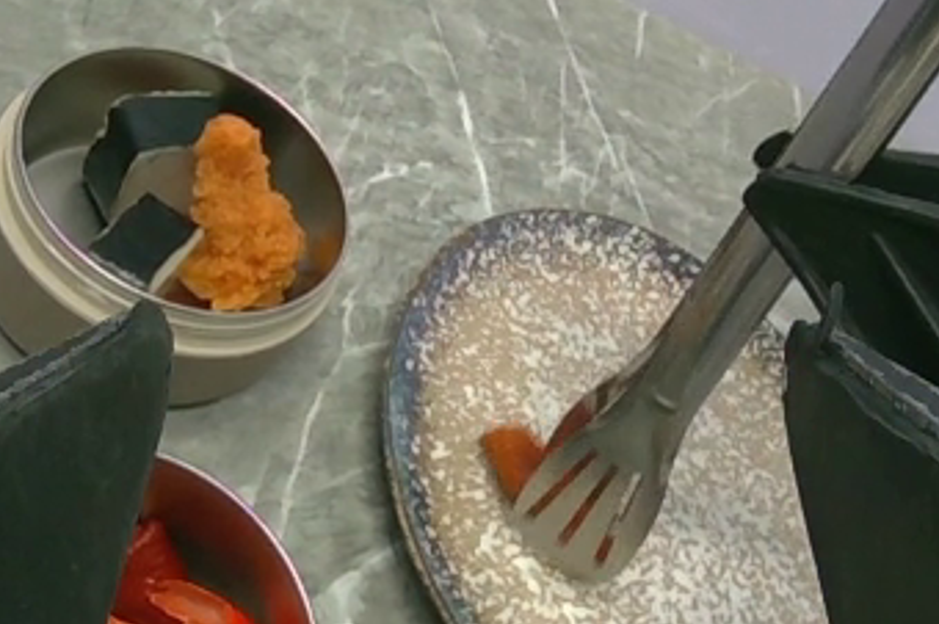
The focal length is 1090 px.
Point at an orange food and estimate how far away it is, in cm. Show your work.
Position in the image: (247, 258)
Edge pixels: (191, 207), (295, 221)
Size in the image = sqrt((295 - 191)^2 + (221 - 207)^2) = 105 px
Real size: about 3.5 cm
Depth = focal length * real size / size in the image = 1090 * 3.5 / 105 = 36.3 cm
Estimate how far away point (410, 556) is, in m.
0.37
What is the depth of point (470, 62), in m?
0.58
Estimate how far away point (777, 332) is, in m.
0.55
